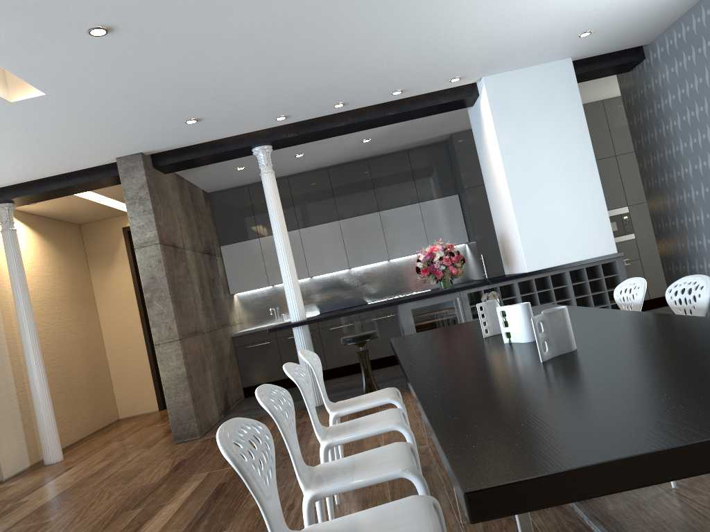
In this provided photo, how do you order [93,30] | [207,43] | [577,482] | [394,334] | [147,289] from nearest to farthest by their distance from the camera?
[577,482], [93,30], [207,43], [147,289], [394,334]

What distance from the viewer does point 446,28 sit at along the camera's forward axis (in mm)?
4858

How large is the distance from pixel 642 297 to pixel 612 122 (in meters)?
5.69

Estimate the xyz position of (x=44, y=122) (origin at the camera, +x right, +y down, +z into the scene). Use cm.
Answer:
(-252, -116, 499)

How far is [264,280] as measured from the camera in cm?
897

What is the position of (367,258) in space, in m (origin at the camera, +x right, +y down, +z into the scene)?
(0.18, -0.11, 8.95)

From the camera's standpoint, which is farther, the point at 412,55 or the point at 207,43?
the point at 412,55

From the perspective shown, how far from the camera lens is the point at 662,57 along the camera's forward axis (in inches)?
247

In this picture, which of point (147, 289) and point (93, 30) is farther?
point (147, 289)

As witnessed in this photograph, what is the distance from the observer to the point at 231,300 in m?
9.05

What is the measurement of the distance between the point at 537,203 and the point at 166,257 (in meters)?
3.87

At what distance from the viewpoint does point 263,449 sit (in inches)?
70.6

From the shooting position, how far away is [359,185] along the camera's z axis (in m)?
8.99

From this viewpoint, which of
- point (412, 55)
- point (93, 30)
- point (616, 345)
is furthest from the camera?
point (412, 55)

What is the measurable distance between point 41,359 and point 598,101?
7857mm

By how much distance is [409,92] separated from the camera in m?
6.30

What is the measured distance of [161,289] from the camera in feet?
20.6

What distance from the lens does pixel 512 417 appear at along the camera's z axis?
5.07 feet

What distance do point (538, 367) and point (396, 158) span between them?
7.13m

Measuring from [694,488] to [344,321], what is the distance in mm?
6112

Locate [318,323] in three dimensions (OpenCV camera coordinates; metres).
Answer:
(-0.50, 0.79, 8.52)

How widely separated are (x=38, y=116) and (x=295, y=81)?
2061 mm

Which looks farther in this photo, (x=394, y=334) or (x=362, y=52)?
(x=394, y=334)
